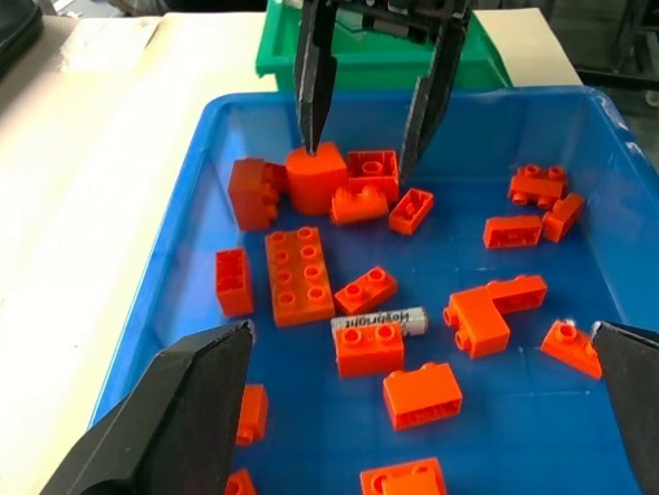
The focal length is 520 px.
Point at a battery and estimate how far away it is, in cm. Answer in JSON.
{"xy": [411, 318], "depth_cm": 24.5}
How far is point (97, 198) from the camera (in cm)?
33.0
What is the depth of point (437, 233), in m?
0.30
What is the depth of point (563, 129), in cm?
31.5
